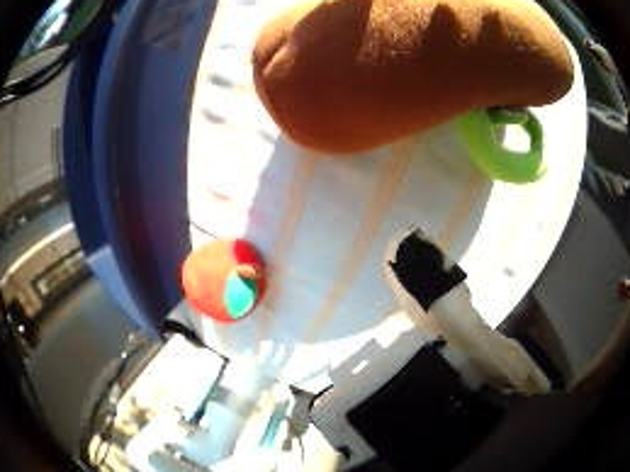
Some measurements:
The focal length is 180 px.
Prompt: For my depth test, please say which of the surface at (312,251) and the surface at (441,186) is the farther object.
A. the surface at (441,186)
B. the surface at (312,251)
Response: B.

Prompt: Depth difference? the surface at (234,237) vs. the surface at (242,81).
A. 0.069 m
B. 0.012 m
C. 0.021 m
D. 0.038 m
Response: A.

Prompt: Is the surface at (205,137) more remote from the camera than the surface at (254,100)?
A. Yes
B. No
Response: A.

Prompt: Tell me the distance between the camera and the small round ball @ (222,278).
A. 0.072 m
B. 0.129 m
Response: B.

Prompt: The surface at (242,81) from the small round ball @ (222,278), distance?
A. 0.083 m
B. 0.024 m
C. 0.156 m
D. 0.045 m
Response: C.

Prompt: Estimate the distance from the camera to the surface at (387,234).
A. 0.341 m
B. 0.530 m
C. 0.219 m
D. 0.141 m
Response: D.

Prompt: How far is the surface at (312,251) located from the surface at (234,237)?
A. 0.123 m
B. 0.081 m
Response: B.

